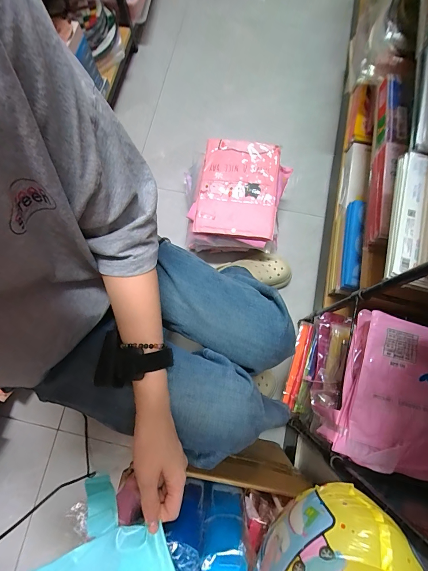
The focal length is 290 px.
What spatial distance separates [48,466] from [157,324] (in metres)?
0.778

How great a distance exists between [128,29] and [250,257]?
39.89 inches

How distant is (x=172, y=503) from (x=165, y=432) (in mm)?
74

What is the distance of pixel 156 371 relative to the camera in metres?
0.327

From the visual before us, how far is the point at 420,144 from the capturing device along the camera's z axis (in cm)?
44.7

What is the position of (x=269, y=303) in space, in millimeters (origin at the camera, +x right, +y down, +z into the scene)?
(87, 29, 451)

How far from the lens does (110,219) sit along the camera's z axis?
0.968 feet

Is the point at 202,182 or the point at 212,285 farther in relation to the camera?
the point at 202,182

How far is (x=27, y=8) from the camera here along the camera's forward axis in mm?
172

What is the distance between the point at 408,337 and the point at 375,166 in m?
0.404

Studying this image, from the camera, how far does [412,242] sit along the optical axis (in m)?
0.425

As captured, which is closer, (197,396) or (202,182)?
(197,396)

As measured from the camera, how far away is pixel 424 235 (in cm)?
40.9

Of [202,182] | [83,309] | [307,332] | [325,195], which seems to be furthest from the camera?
[325,195]

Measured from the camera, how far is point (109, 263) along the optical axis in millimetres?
332

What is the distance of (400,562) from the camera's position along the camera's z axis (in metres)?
0.220

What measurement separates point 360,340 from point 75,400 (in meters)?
0.451

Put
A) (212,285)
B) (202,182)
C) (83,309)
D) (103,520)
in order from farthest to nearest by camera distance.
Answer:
(202,182), (212,285), (83,309), (103,520)

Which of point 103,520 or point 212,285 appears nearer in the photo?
point 103,520

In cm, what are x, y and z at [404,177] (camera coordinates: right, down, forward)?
(30.8, -17.5, 46.5)

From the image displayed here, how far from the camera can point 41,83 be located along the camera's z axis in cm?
19.6

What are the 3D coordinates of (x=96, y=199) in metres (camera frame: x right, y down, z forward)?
(-0.110, -0.081, 0.270)

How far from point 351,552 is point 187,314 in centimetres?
30.4
